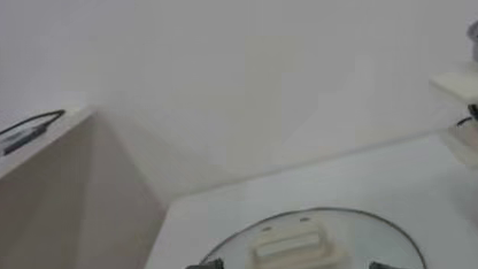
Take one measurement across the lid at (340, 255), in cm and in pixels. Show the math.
Physical size ~ 26.9 cm
Opposite edges: (207, 255), (421, 255)
Apparent size = 421 - 207 = 214 px
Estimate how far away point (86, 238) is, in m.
0.736
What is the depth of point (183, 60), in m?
0.599
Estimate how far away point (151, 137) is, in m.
0.653
